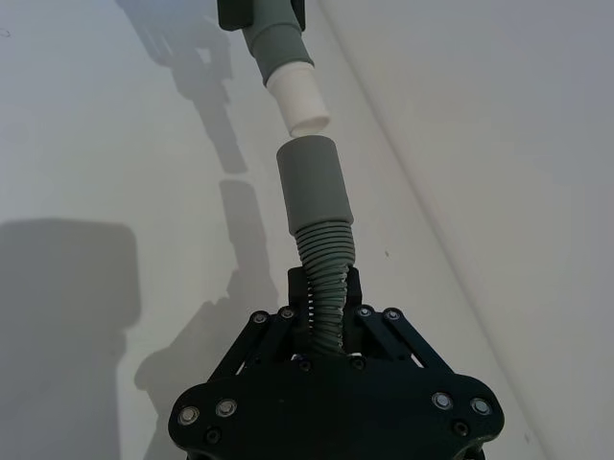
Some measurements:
The spot at (531, 441) is how far from the camera? [metres] Answer: 0.537
Where along the depth axis is the spot at (518, 68), counting from the camera? [metres] Answer: 0.569
Which has the larger depth value, the spot at (196, 211) or the spot at (273, 21)? Answer: spot at (196, 211)
Tell me if the spot at (432, 144) is nearer to the camera than 1m. Answer: yes
Give me the range from the camera to the spot at (40, 418). [metres] Answer: 0.156
What's the distance between the spot at (40, 418) and the spot at (531, 441)? [metres] Answer: 0.619
How far into the scene is the spot at (559, 363), counting from the camera? [metres] Answer: 0.546
The spot at (196, 211) from the spot at (518, 68), distance? [metres] Answer: 0.556
